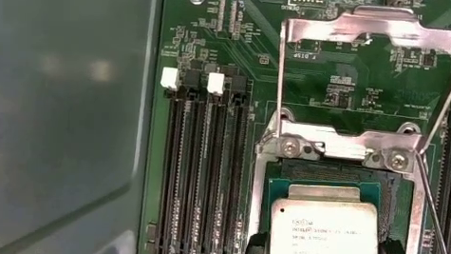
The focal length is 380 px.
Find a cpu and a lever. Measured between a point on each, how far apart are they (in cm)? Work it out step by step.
Cpu: at (324, 248), depth ≈ 14.2 cm
Lever: at (428, 193), depth ≈ 15.6 cm
Gap across the image ≈ 5.0 cm
Depth gap = 15.6 - 14.2 = 1.4 cm
Straight-line distance = sqrt(gap across the image^2 + depth gap^2) = sqrt(5.0^2 + 1.4^2) = 5.2 cm
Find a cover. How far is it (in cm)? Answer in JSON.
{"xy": [374, 29], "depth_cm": 11.7}
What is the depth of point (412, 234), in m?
0.164
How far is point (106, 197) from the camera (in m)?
0.151
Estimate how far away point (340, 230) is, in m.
0.142
